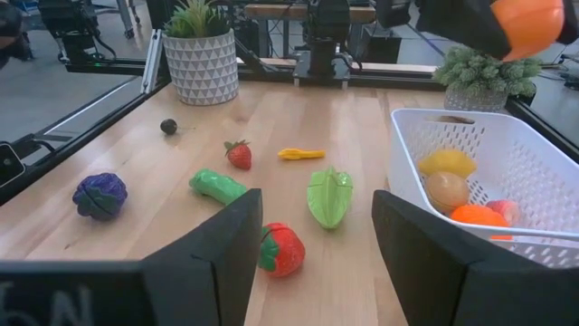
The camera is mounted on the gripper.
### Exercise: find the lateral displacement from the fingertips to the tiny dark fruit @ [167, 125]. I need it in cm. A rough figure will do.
left: 20 cm

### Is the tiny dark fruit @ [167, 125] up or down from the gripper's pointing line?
down

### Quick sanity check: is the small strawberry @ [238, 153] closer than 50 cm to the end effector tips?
yes

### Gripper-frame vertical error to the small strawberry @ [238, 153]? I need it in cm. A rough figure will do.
down: 7 cm

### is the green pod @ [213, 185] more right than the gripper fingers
no

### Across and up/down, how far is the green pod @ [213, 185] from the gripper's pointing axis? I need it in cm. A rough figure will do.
left: 10 cm, then down: 9 cm

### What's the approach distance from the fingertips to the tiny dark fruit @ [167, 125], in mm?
364 mm

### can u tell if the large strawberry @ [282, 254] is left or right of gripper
left

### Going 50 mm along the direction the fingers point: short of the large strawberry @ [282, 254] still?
yes

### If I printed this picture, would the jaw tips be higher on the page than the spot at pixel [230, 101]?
no

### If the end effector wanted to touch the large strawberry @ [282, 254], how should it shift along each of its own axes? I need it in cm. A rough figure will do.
left: 2 cm, then down: 10 cm, then forward: 11 cm

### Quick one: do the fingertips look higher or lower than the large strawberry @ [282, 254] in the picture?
higher

